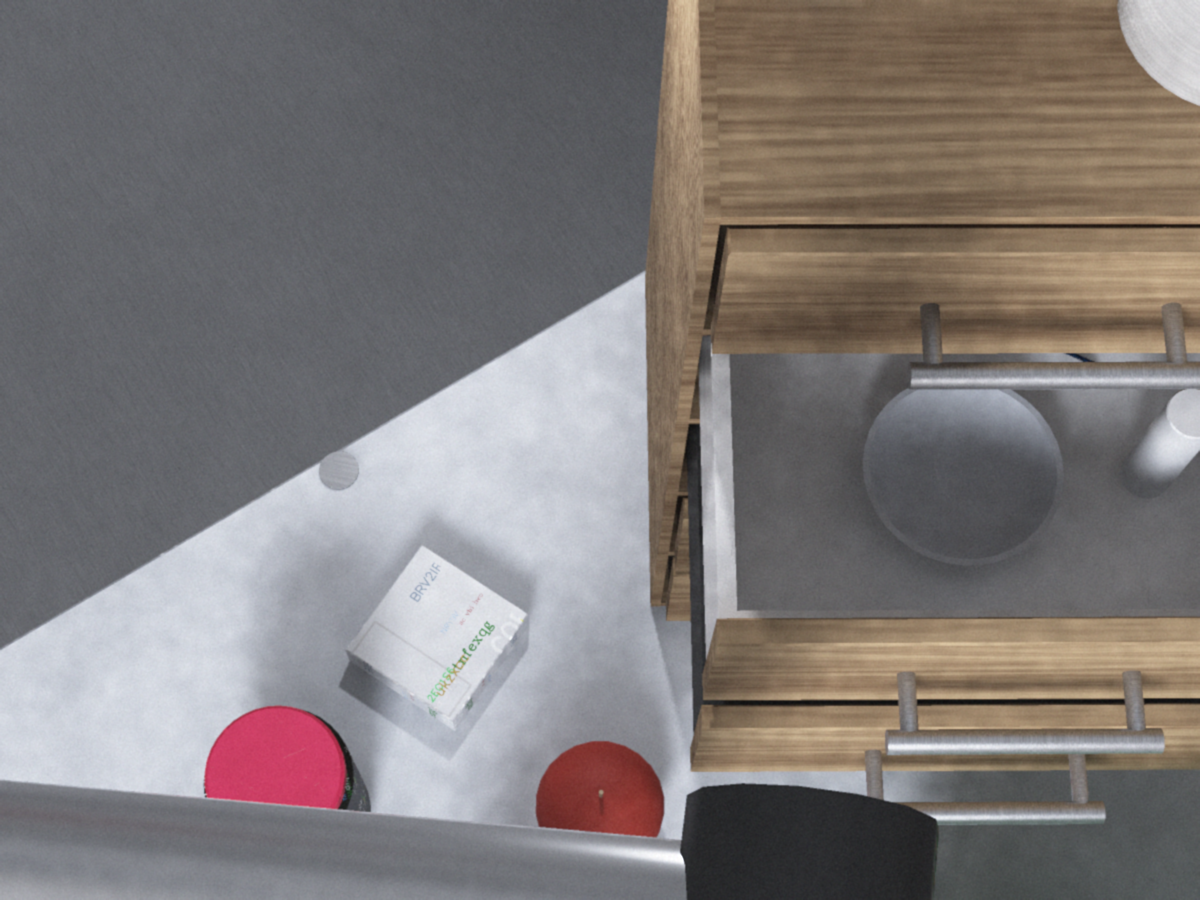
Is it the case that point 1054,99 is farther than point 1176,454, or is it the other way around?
point 1176,454

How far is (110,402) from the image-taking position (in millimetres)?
2104

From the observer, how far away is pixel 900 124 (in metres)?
0.82

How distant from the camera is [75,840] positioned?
694 mm

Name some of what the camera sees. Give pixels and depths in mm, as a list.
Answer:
- coin (339,470): 1354 mm

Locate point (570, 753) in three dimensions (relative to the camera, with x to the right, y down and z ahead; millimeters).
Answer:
(-17, 178, 1242)

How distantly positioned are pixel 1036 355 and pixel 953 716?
18.1 centimetres

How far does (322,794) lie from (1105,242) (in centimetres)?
55.1

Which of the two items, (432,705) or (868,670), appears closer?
(868,670)

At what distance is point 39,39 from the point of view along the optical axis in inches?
88.16

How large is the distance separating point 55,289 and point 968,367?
148.2 cm

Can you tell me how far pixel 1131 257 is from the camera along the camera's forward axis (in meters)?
0.81

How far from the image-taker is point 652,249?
1.28m

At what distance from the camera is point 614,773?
4.016 feet

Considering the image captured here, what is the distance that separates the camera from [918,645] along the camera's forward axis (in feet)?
2.86

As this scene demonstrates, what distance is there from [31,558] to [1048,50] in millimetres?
1442

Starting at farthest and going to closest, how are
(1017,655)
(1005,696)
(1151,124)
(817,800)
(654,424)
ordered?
(654,424)
(1005,696)
(1017,655)
(1151,124)
(817,800)

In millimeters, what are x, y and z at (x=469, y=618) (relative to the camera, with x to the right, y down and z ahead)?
(-80, 103, 1296)
